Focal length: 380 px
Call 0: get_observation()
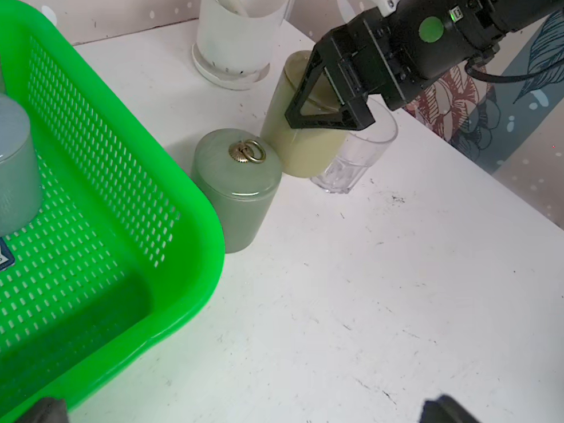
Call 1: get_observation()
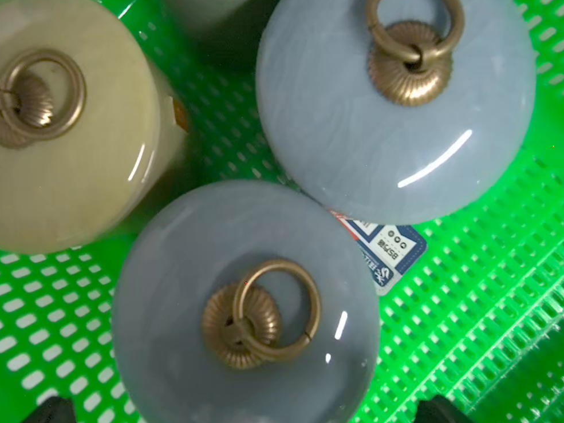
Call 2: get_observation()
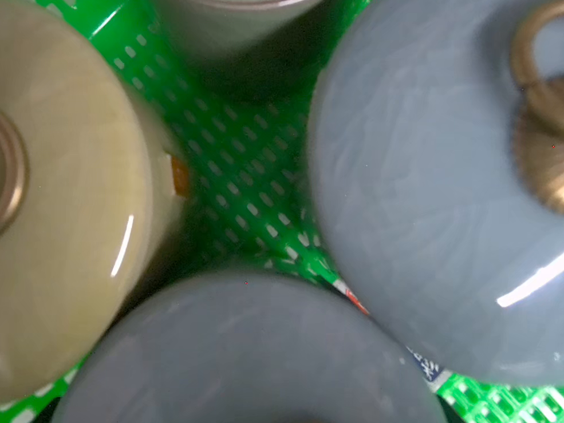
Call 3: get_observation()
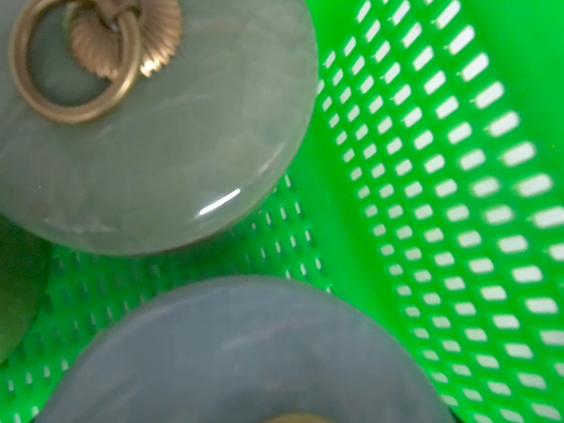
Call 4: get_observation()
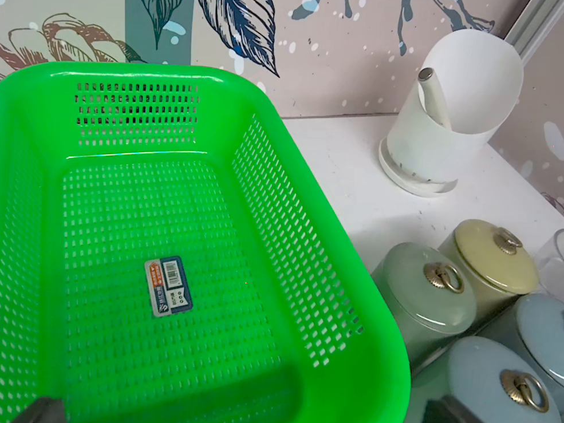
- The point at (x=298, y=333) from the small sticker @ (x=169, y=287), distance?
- 12.1 cm
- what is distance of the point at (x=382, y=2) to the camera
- 58.8 cm
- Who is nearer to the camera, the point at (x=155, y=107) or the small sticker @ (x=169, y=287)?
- the small sticker @ (x=169, y=287)
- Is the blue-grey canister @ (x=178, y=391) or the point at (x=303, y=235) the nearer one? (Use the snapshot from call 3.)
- the blue-grey canister @ (x=178, y=391)
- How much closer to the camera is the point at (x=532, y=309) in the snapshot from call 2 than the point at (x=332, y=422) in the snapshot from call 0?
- 25.0 cm
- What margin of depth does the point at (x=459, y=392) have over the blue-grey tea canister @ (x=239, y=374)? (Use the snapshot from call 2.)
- 9.6 cm
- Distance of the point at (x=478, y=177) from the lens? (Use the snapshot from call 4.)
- 63.4 cm
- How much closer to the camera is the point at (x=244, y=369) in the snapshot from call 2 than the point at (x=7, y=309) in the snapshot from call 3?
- 5.2 cm
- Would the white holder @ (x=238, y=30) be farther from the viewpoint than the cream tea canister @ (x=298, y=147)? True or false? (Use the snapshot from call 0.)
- true
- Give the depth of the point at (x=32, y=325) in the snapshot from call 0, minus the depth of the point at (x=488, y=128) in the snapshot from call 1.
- 17.0 cm
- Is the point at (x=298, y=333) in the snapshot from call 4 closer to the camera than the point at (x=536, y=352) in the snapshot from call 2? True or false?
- false
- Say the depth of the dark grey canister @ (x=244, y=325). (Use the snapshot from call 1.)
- 10.2 cm
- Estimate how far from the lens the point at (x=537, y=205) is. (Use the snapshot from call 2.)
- 6.5 cm
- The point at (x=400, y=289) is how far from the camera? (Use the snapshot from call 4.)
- 32.0 cm
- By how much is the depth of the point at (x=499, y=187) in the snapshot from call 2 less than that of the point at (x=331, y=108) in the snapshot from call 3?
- 8.4 cm
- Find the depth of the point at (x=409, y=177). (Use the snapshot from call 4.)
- 54.5 cm
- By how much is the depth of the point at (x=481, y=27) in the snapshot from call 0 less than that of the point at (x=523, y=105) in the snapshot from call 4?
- 49.7 cm
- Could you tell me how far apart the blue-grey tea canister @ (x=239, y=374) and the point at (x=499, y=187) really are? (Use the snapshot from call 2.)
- 5.1 cm
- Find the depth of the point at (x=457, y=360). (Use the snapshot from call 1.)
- 20.1 cm
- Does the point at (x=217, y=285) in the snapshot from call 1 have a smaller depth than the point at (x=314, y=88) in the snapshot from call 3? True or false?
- false
